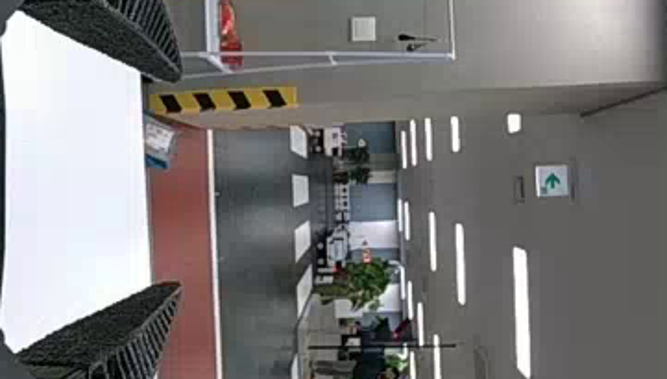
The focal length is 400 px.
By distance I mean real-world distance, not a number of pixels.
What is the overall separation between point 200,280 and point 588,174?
2.79m

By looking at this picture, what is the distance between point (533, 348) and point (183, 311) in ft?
10.35

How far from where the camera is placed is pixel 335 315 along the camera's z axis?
30.078ft

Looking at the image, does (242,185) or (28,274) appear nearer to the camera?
(28,274)

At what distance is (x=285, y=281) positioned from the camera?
5821 millimetres

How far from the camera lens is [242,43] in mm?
2097

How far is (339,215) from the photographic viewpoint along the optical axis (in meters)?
9.59

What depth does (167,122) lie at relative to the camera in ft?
8.04

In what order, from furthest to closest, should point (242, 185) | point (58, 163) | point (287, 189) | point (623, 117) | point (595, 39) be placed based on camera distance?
point (287, 189), point (242, 185), point (623, 117), point (595, 39), point (58, 163)

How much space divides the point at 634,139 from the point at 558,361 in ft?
6.54

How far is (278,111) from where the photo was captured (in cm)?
228.3

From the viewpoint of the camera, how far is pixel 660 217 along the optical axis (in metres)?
2.08

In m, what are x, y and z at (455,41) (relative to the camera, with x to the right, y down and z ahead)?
(0.623, -0.756, 2.012)

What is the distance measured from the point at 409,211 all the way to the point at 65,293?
27.875ft

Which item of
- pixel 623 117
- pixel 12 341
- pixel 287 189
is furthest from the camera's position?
pixel 287 189

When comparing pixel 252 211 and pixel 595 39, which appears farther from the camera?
pixel 252 211

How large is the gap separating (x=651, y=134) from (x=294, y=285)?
17.337 feet

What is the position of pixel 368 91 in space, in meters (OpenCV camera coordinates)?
(0.182, -0.507, 2.057)

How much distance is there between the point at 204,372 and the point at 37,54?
2.85 meters

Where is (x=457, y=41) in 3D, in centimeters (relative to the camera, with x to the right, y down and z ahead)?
(63.2, -75.6, 201.0)

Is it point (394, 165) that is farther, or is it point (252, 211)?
point (394, 165)

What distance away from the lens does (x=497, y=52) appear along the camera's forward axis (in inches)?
78.61

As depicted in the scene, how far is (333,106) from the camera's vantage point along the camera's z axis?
2.19 metres
